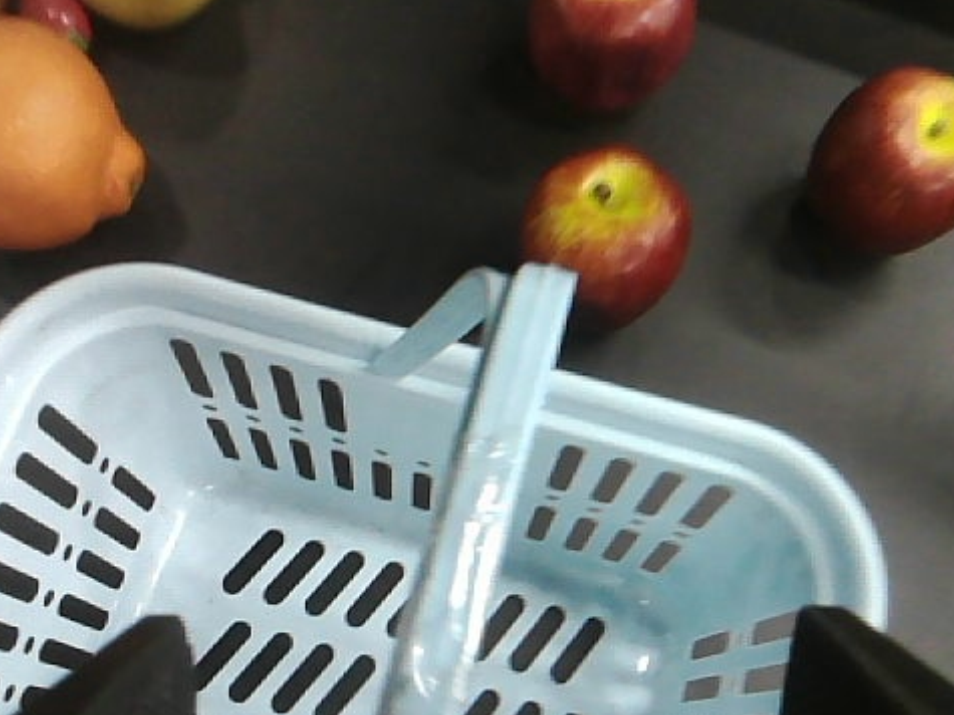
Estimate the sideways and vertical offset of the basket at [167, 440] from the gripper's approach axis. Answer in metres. Left by 0.122 metres, down by 0.067 metres
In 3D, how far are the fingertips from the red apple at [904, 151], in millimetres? 379 millimetres
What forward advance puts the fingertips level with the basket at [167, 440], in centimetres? 24.3 centimetres
